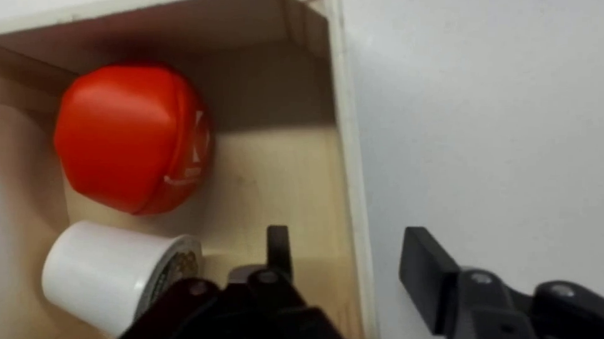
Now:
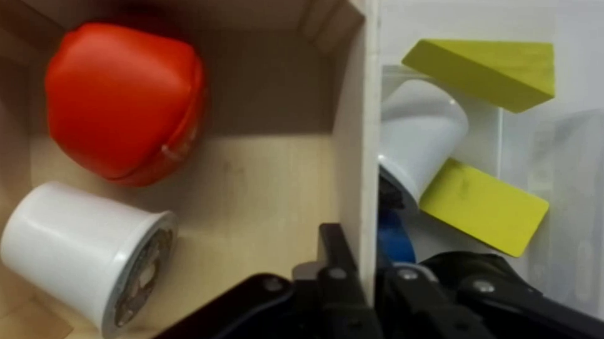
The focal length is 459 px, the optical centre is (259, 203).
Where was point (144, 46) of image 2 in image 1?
moved
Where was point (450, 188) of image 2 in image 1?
out of view
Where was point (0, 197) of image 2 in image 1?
moved
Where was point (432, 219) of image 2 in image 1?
out of view
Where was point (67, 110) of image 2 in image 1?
moved
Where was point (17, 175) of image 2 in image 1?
moved
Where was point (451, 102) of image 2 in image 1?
out of view
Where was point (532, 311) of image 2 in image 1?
on the gripper
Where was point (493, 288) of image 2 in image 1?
on the gripper
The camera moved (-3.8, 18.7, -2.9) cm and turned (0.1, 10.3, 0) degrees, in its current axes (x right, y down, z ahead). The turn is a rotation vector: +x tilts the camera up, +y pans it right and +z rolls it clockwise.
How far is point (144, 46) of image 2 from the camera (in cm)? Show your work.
In image 1: it moved, so can't triangulate
Depth ≈ 14.7 cm
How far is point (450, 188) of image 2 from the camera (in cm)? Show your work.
In image 1: out of view, so can't triangulate
Depth ≈ 22.6 cm
